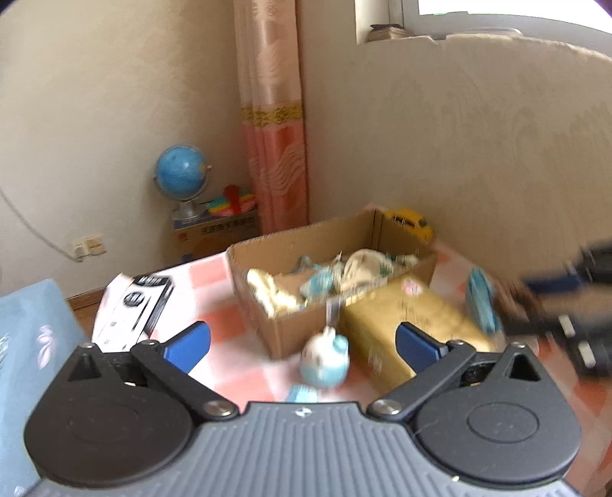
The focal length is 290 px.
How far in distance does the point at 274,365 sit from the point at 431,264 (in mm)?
218

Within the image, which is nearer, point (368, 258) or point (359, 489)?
point (359, 489)

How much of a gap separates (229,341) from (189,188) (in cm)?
80.1

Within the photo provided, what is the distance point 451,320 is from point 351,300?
100mm

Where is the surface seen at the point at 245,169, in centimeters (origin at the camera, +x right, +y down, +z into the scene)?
(-26.8, -34.9, 120.9)

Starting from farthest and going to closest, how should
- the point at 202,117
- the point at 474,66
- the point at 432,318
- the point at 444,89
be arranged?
the point at 202,117 → the point at 444,89 → the point at 474,66 → the point at 432,318

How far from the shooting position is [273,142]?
0.795m

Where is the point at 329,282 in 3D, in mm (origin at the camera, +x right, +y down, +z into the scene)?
(28, 41, 340)

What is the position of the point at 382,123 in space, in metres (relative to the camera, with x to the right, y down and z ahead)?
(0.158, -0.257, 0.533)

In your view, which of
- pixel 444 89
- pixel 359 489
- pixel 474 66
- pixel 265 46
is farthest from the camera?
pixel 265 46

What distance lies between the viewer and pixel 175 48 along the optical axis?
82.6 centimetres

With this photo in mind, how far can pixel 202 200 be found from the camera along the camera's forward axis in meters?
1.173

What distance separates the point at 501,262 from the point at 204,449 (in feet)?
1.482

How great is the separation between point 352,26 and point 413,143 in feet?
1.038

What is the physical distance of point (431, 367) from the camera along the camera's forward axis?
0.075 metres

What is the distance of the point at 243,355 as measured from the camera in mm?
291

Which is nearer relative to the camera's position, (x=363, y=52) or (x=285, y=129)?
(x=363, y=52)

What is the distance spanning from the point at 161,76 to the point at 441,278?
45.31 inches

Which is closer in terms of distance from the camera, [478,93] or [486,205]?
[478,93]

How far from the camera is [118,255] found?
1.095 metres

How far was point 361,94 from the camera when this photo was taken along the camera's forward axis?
55.7cm

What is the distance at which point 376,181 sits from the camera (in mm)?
608

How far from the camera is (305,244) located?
38.8 cm
